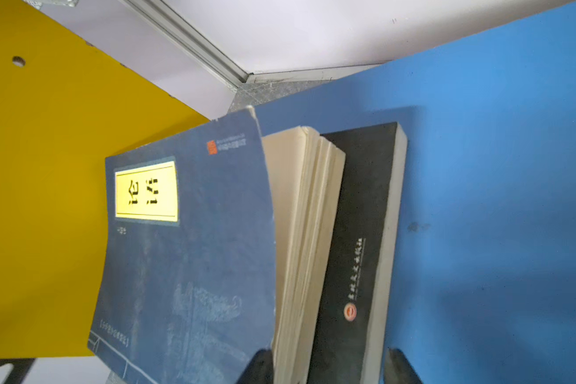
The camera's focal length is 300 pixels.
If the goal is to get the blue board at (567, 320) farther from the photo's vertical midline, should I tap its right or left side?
left
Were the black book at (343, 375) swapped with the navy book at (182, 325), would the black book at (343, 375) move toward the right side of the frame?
no
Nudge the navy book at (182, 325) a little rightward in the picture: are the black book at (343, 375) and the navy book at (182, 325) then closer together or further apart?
closer together
